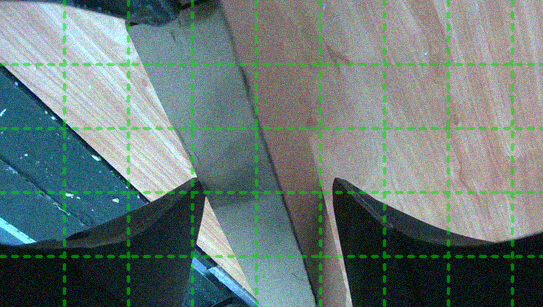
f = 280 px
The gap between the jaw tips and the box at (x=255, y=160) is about 36 mm.
